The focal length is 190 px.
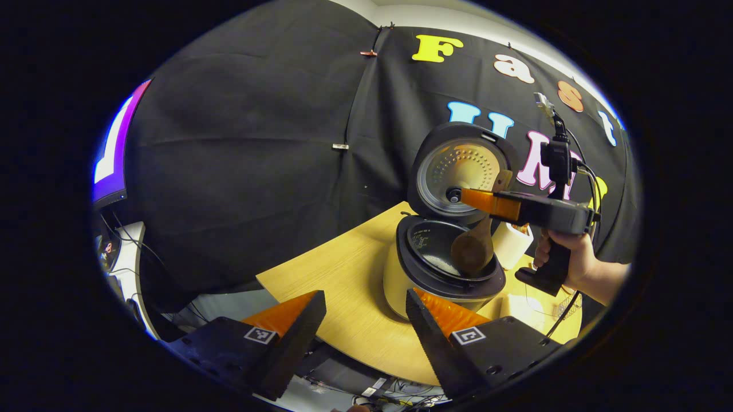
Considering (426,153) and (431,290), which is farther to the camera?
(426,153)

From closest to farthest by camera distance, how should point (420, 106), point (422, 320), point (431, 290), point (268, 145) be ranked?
point (422, 320) → point (431, 290) → point (268, 145) → point (420, 106)

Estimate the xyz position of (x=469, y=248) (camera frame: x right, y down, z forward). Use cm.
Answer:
(19.8, 9.1, 30.9)

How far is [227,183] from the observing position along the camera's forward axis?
0.51m

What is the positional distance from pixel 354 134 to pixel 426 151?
793 mm

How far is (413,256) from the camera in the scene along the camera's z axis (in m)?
0.27

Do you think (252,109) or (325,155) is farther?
(325,155)

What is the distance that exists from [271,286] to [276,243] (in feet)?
2.02

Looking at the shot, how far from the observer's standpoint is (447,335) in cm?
6.7

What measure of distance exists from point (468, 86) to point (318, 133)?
2.717 feet

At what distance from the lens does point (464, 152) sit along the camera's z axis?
305 mm

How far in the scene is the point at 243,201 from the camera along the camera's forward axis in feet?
1.97

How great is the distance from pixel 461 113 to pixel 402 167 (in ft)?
1.52

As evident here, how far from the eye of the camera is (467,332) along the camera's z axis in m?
0.06

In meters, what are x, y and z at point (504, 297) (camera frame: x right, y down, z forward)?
(0.385, 0.285, 0.340)

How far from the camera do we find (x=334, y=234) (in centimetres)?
119.9

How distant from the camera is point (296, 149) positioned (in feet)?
2.40
